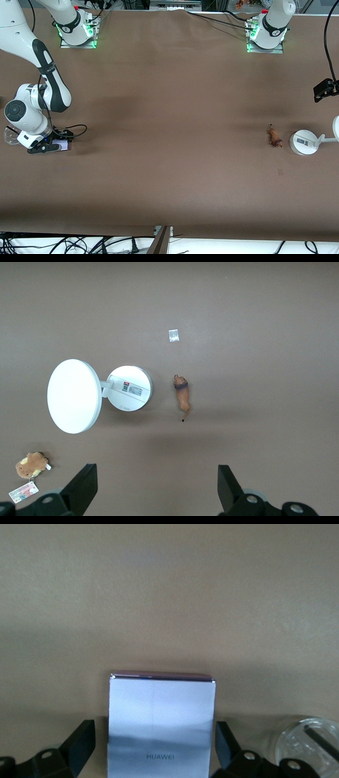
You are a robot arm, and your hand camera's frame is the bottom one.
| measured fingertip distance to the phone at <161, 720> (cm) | 2.0 |
